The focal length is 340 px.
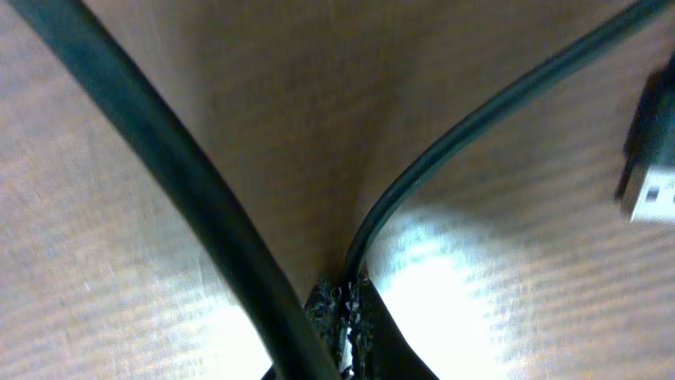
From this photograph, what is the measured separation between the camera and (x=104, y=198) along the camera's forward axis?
90mm

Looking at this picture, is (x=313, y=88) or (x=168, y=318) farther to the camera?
(x=168, y=318)

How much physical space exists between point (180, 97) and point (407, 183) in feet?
0.194

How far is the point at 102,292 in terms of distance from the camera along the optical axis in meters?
0.099

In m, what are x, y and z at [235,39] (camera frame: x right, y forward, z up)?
(-0.022, 0.077, 0.034)

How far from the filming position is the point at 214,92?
0.265 feet

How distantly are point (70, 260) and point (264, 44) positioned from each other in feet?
0.267

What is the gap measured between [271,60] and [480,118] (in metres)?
0.051

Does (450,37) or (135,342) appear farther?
(135,342)

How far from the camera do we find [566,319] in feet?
0.327

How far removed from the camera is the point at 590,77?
0.078 meters

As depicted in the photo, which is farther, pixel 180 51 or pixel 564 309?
pixel 564 309

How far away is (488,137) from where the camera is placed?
83 millimetres

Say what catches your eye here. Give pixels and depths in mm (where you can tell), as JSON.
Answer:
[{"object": "thick black strand", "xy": [158, 158]}, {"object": "flat USB plug", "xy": [649, 190], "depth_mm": 86}, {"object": "thin black strand", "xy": [476, 126]}]

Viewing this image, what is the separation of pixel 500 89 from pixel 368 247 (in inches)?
2.00

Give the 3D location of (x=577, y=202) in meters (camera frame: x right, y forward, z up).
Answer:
(0.063, 0.088, -0.004)

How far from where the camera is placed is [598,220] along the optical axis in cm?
9.0

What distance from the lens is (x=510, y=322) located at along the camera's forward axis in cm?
10.0
